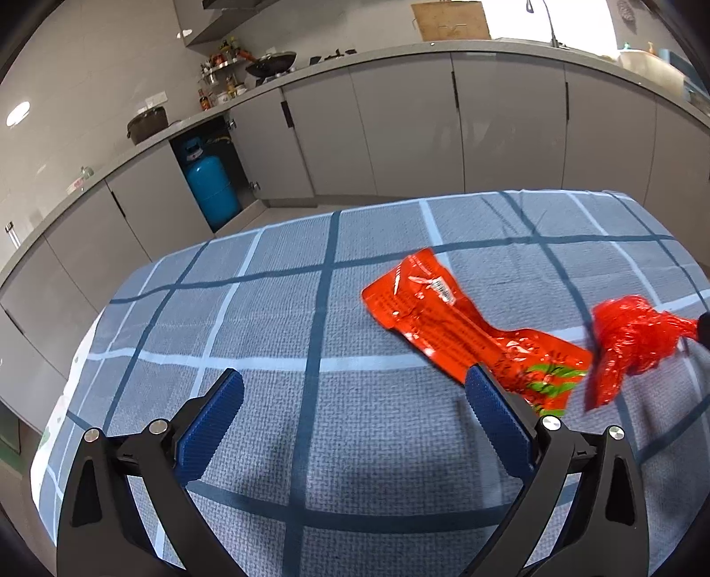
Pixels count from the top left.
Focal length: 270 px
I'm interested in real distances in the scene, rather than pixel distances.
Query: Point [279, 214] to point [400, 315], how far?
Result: Roughly 1576 millimetres.
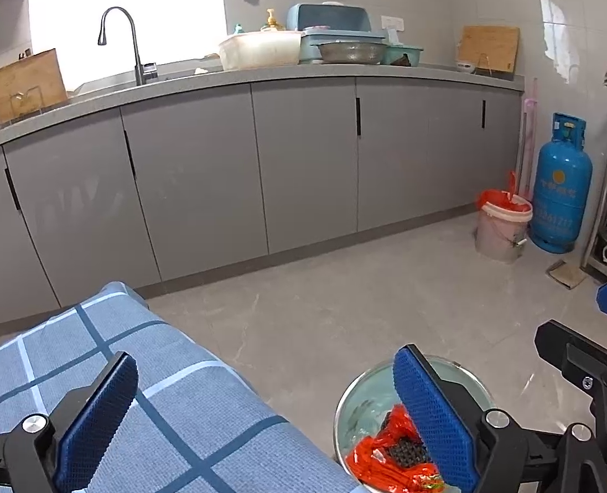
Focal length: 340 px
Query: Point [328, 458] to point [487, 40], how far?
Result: Roughly 2301 millimetres.
